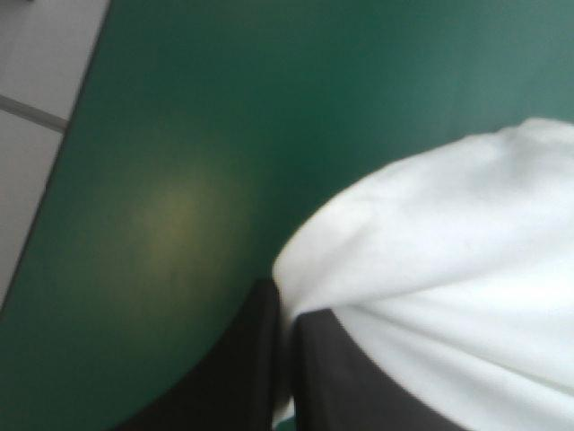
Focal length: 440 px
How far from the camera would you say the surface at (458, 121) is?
0.213m
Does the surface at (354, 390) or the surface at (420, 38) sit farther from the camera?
the surface at (420, 38)
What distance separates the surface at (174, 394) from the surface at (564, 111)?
0.213m
